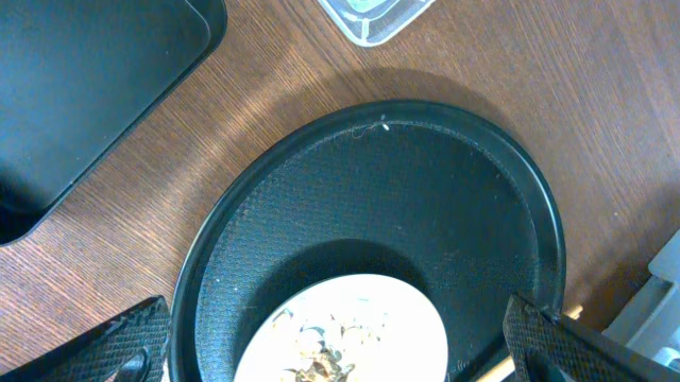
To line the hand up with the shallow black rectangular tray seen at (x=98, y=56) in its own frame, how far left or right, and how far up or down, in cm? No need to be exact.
Left: 15 centimetres, up: 5 centimetres
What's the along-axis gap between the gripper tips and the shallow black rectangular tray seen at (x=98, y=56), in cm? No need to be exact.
15 centimetres
